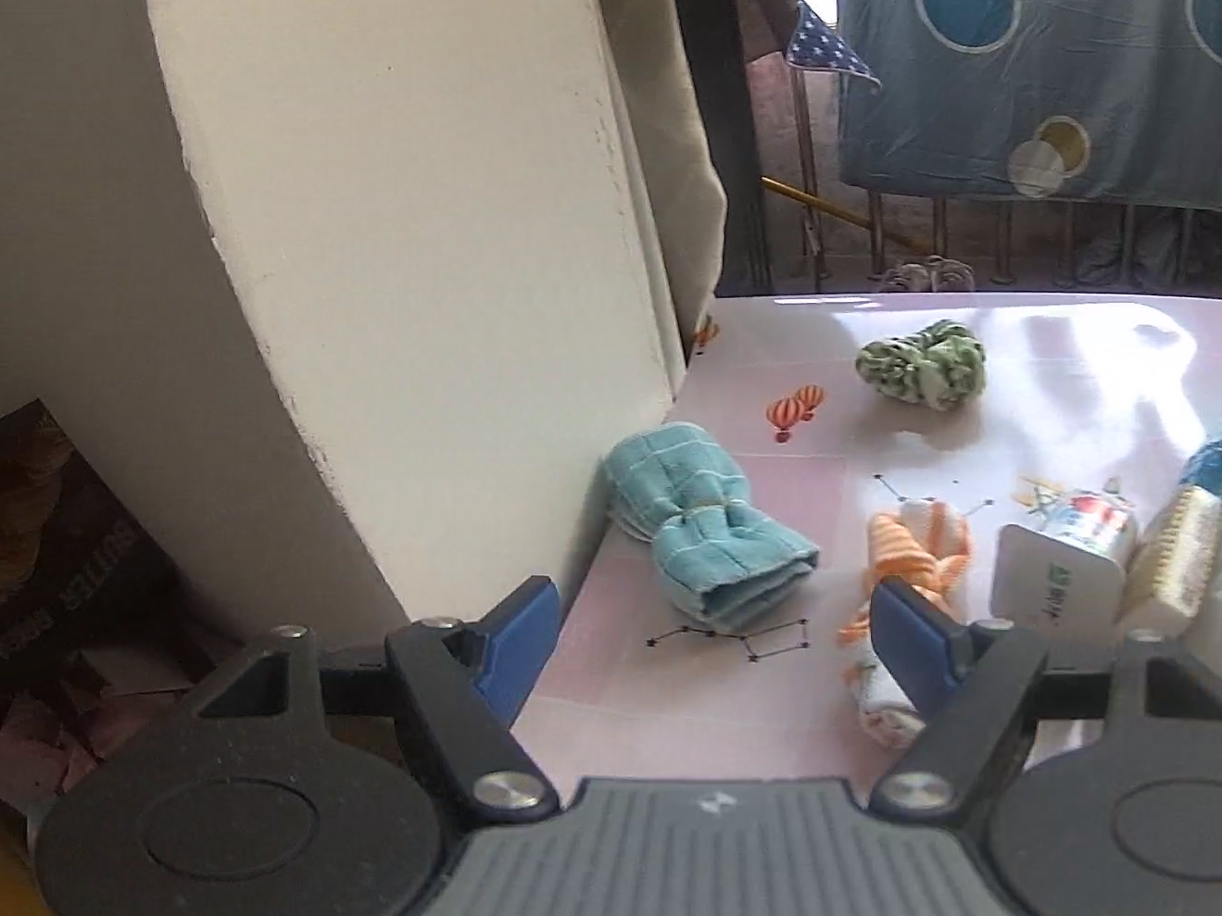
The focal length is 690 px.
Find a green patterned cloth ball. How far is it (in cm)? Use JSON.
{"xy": [923, 359], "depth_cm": 44.8}
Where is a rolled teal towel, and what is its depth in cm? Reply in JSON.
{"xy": [708, 529], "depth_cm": 35.4}
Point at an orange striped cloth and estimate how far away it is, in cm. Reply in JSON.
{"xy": [913, 552], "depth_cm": 29.8}
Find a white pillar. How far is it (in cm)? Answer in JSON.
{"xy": [382, 167], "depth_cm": 23.2}
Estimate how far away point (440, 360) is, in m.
0.278
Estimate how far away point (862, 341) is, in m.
0.537
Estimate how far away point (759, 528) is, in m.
0.358
